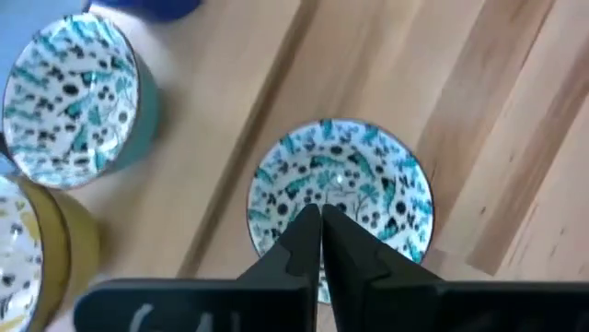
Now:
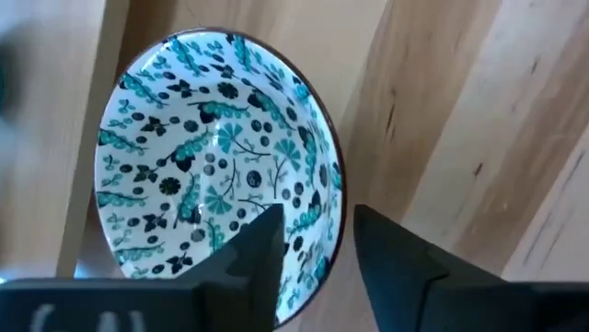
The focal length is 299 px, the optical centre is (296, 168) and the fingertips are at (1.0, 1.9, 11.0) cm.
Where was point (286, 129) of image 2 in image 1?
[371, 177]
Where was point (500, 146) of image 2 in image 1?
[494, 198]
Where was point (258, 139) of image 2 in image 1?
[347, 182]
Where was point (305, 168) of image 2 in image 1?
[381, 203]
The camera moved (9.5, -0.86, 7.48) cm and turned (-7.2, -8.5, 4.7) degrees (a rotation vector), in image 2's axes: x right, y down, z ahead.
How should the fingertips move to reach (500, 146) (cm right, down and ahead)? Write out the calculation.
Match in image 1: (494, 198)
Lens distortion: small
Corrected for the turn = (494, 198) rotated by (7.2, 8.5, -4.7) degrees = (565, 141)
Shift in x = 565 - 500 = 65 px
Pixels from centre = 565 - 296 = 269 px
Depth = (focal length * move right - pixels from centre * move ahead) / shift = (299 * 9.5 - 269 * 7.48) / 65 = (2840.5 - 2012.12) / 65 = 828.38 / 65 = 12.7 cm
Right of the camera = (x - centre x) * depth / focal length = (500 - 296) * 12.7 / 299 = 8.7 cm
Down from the camera = (y - centre y) * depth / focal length = (146 - 168) * 12.7 / 299 = -0.9 cm
Offset = (right, down, depth) - fingertips = (8.7, -0.9, 12.7) - (1.0, 1.9, 11.0) = (7.7, -2.8, 1.7) cm
Between the fingers? no
